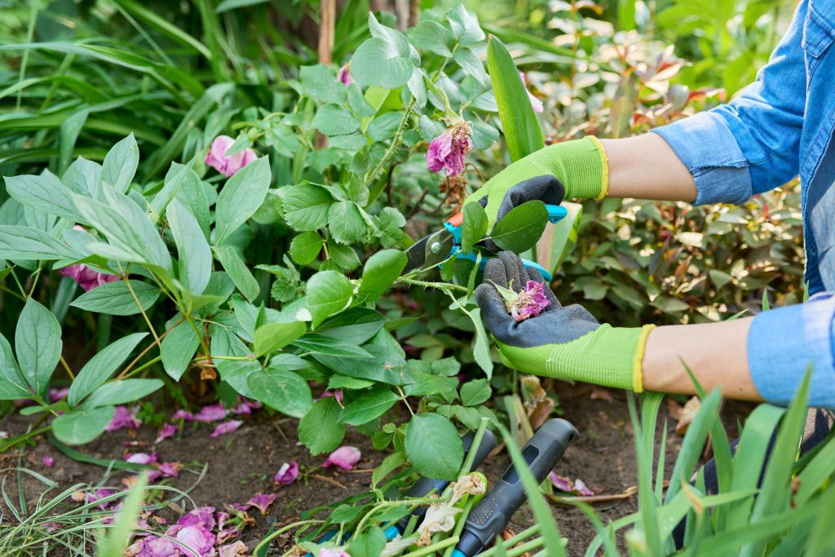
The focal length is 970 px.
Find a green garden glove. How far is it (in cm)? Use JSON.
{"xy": [557, 333], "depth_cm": 85.5}
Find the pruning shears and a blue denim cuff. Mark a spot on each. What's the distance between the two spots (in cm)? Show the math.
Pruning shears: at (452, 245), depth ≈ 97.4 cm
Blue denim cuff: at (709, 157), depth ≈ 99.9 cm
Gap across the image ≈ 28.0 cm
Depth gap = 99.9 - 97.4 = 2.5 cm
Distance = sqrt(gap across the image^2 + depth gap^2) = sqrt(28.0^2 + 2.5^2) = 28.1 cm
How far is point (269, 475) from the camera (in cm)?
112.0
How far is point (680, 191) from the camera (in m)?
1.016
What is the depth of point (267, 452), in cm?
115.9
